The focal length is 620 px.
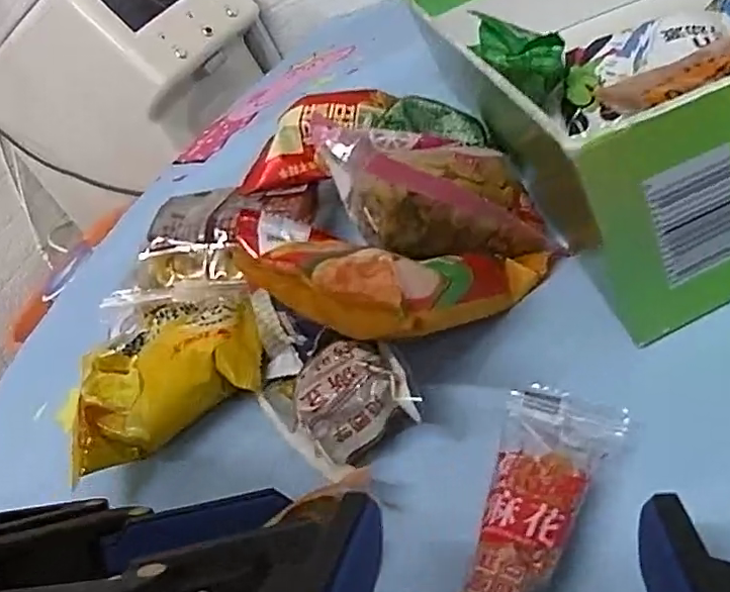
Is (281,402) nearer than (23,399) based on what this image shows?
Yes

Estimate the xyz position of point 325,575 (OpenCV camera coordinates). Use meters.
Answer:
(-0.008, 0.043, 0.090)

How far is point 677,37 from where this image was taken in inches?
8.33

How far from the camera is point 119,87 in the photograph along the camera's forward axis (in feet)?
2.396

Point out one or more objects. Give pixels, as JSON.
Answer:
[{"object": "clear-wrapped red twist snack", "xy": [529, 525]}]

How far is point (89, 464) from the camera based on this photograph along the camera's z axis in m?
0.235

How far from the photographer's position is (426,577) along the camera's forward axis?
15.0 cm

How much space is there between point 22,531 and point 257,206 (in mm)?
171

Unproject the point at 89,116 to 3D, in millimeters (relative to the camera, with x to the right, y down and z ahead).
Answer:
(-401, -255, 801)

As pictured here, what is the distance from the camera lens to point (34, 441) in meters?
0.351

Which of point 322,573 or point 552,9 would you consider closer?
point 322,573

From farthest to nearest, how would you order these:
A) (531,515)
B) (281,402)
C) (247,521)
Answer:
(281,402) → (247,521) → (531,515)

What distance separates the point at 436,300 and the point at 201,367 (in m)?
0.104

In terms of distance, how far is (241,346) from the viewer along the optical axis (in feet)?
0.787

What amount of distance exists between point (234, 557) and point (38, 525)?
0.085 m

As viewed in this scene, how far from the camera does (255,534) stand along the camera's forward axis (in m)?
0.141

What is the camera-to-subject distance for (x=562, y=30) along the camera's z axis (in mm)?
369

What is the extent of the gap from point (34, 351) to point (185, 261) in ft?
0.972
